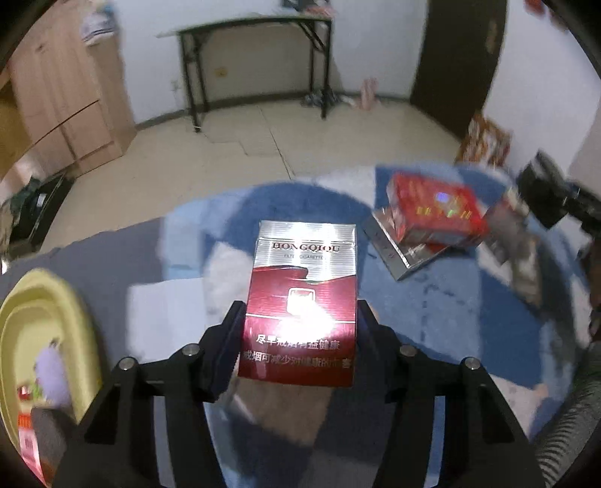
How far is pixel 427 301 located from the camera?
131 mm

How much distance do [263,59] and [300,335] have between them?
6.066ft

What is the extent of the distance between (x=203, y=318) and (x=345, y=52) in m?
2.093

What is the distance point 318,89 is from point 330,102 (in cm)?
22.8

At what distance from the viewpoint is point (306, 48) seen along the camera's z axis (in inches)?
49.76

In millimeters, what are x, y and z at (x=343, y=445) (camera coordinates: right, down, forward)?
(26, 108, 91)

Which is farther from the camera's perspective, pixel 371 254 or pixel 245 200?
pixel 245 200

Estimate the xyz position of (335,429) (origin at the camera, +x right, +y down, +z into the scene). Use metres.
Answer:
(0.022, 0.099, 0.096)

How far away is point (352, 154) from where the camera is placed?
3.483 ft

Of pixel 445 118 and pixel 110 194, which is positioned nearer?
pixel 110 194

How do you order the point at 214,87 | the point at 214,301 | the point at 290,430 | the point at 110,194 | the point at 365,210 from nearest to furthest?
1. the point at 290,430
2. the point at 214,301
3. the point at 365,210
4. the point at 110,194
5. the point at 214,87

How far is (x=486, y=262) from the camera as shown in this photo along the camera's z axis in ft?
0.473

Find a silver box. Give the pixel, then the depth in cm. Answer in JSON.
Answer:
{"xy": [401, 258], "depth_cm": 12.9}

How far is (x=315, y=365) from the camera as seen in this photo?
0.090 metres

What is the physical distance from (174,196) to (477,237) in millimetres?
1015

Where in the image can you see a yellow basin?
[45,330]

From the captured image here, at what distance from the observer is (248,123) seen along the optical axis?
120.5cm

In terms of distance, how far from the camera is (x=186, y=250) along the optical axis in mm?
146

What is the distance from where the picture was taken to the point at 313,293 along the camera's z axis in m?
0.105
